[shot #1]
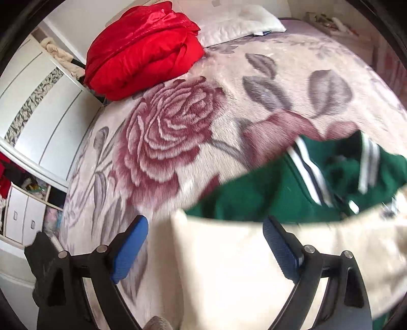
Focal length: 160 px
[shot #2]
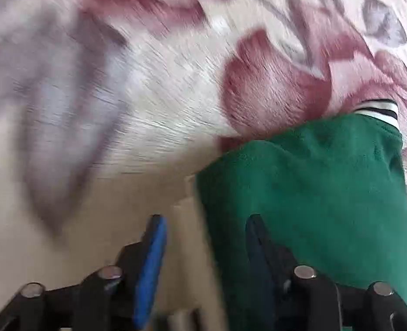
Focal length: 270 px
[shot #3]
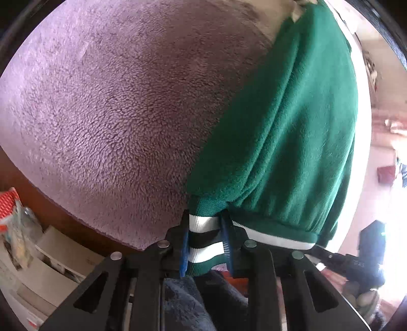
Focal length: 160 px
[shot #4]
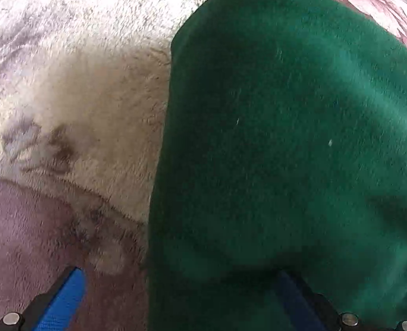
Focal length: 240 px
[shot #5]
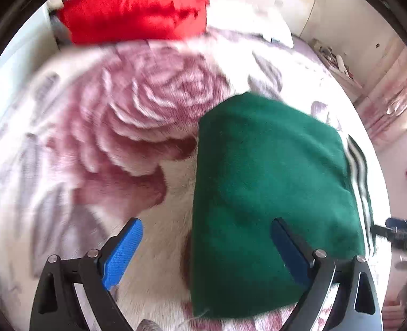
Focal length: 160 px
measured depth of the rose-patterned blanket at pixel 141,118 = 30 cm
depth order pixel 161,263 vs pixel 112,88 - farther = pixel 112,88
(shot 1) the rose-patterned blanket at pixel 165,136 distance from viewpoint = 44 cm
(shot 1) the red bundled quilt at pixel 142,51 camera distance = 46 cm
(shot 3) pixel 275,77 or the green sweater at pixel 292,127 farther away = the green sweater at pixel 292,127
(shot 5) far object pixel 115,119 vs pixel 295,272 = pixel 115,119
